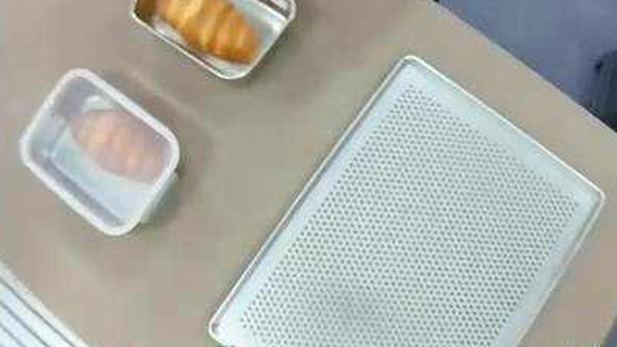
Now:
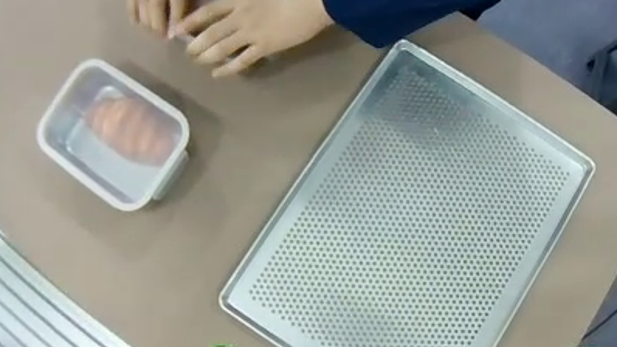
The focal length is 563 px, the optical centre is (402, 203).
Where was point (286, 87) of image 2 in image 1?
[283, 103]
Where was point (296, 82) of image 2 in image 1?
[294, 98]
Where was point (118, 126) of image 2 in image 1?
[105, 140]
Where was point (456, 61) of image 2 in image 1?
[464, 80]
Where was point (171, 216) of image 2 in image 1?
[159, 238]
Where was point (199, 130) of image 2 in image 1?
[190, 147]
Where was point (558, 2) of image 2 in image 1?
[567, 1]
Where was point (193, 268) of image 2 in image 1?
[182, 293]
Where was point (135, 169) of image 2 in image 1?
[123, 187]
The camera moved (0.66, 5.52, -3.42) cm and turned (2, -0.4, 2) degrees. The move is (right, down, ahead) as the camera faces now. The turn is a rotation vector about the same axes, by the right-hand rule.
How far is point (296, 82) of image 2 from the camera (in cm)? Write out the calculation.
Match in image 1: (294, 98)
Lens distortion: small
With the camera's turn undone = (294, 98) rotated by (-2, 0.4, -2) degrees = (295, 122)
Shift in y = 122 − 82 = 40 px
Pixels from centre = 122 − 203 = -81 px
Depth = (focal length × move down − pixels from centre × move ahead) ÷ shift = (563 × 5.52 − (-81) × (-3.42)) ÷ 40 = (3107.76 − 277.02) ÷ 40 = 2830.74 ÷ 40 = 70.8 cm
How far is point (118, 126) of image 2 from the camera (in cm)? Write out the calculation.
Match in image 1: (105, 140)
Lens distortion: too large to triangulate
Depth by eye ≈ 62.3 cm
